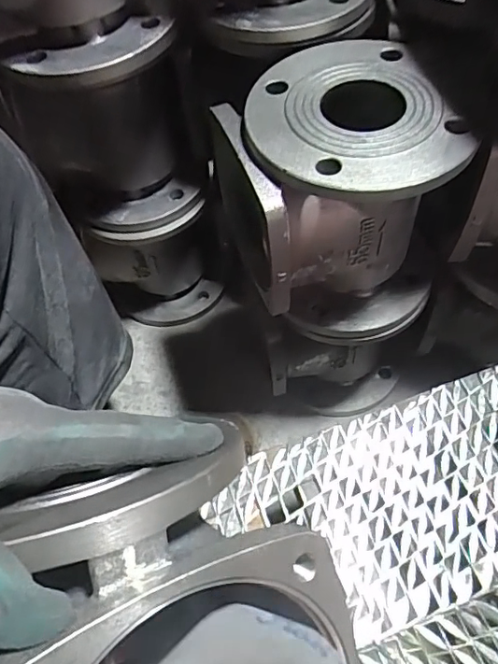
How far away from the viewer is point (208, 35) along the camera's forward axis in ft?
1.471

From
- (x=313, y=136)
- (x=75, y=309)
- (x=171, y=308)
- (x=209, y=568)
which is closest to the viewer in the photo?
(x=209, y=568)

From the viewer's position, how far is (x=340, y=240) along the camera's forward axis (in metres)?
0.429

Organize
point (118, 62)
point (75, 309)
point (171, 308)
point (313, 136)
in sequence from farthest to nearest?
point (171, 308) → point (75, 309) → point (118, 62) → point (313, 136)

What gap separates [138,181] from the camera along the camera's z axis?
581 mm

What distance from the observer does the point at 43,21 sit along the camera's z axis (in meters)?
0.423

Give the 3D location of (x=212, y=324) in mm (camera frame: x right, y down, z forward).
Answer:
(-54, -11, 778)

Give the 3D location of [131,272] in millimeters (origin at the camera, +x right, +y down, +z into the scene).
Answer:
(-159, -81, 714)

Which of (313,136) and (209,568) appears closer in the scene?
(209,568)

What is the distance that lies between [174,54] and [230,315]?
378mm

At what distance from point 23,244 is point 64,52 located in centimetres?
17.3

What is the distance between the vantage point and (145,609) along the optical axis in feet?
0.631

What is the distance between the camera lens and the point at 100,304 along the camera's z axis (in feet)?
1.610

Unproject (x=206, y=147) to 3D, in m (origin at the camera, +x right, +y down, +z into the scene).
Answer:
(-0.046, -0.202, 0.577)

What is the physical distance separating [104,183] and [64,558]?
47.9 centimetres

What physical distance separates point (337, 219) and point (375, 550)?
264mm

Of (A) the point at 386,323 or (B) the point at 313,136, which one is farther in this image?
(A) the point at 386,323

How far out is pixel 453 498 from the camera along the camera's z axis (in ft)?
1.436

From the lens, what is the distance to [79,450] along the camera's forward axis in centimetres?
21.7

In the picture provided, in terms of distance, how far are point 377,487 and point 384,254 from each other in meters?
0.200

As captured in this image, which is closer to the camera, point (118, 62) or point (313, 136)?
point (313, 136)

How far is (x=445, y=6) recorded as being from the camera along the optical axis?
460mm
